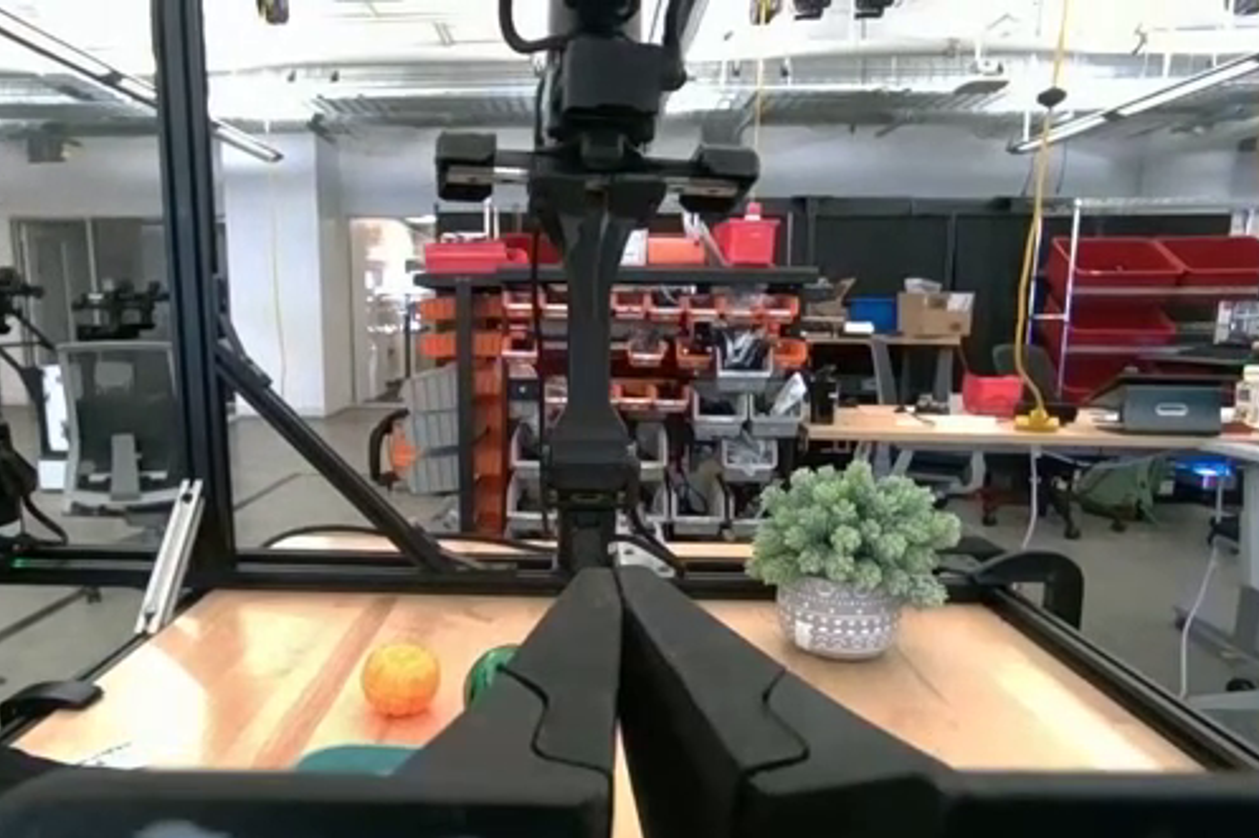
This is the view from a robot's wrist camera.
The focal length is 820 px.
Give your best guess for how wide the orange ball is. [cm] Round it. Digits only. 5
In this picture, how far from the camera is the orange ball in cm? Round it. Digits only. 53
